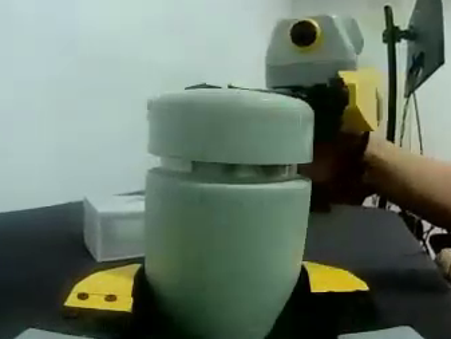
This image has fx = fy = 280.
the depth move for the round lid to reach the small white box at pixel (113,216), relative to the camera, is farther
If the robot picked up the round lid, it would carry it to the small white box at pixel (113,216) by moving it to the left in the frame.
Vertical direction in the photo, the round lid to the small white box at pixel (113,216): down.
